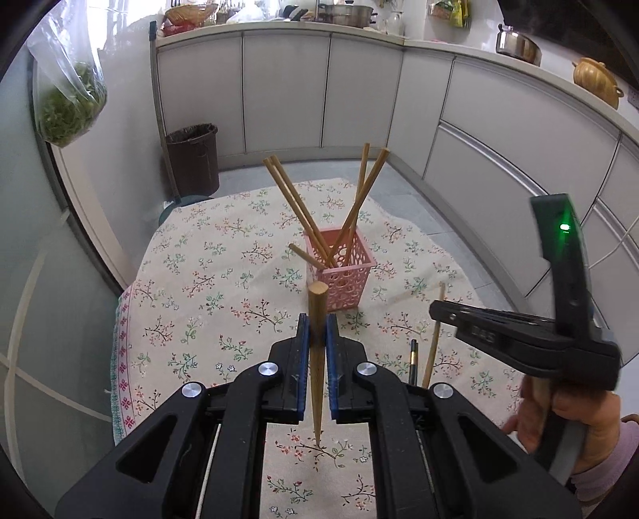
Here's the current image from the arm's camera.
Question: From where this photo was taken, how far away is the pink perforated basket at pixel (345,275)?
A: 64 cm B: 282 cm C: 30 cm D: 134 cm
Answer: C

Question: How far into the scene is the point at (411,398), counting from the camera?
A: 13 cm B: 6 cm C: 27 cm D: 57 cm
Answer: B

Question: How far does the camera sit from the dark bin at pixel (193,158)?
A: 39 cm B: 84 cm C: 18 cm D: 181 cm
Answer: B

